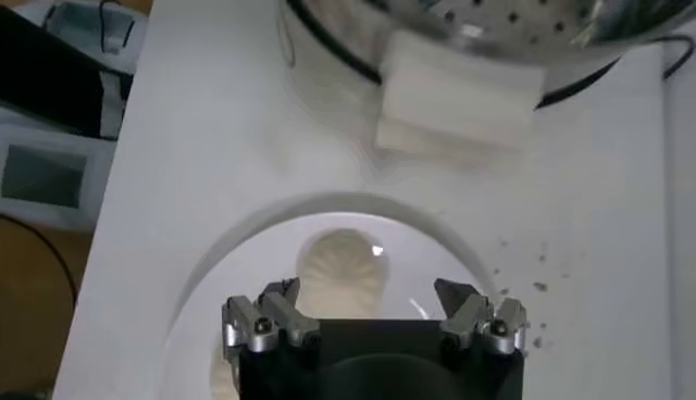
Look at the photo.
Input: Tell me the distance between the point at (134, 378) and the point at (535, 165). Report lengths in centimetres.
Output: The distance is about 45 centimetres.
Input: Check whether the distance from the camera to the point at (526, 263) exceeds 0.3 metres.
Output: Yes
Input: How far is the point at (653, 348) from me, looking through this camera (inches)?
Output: Approximately 15 inches.
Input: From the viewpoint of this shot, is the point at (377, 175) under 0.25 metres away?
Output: No
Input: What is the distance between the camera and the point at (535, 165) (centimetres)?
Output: Roughly 39 centimetres from the viewpoint.
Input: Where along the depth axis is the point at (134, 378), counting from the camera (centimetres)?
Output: Depth: 32 centimetres.
